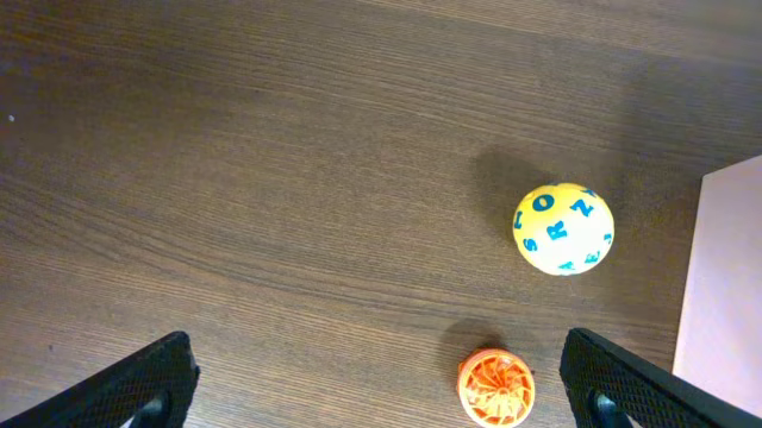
1. To bring the orange ridged disc at (495, 382) over to the ball at (562, 226), does the robot need to move it down or up in the image?
a) down
b) up
b
2. Quick check: is the orange ridged disc at (495, 382) left or right of the hand in the frame?
a) left
b) right
b
3. From the camera's view, does the gripper sit left or right of the ball at (562, 226)?
a) left
b) right
a
